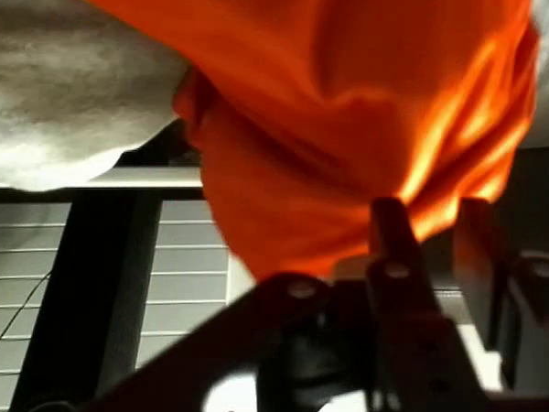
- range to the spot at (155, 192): 1469 mm
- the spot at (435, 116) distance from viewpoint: 181 mm
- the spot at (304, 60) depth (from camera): 175 mm
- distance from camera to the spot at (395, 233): 149 mm
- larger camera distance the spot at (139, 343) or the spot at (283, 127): the spot at (139, 343)
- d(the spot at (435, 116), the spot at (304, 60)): 40 mm
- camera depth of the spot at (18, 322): 1377 mm
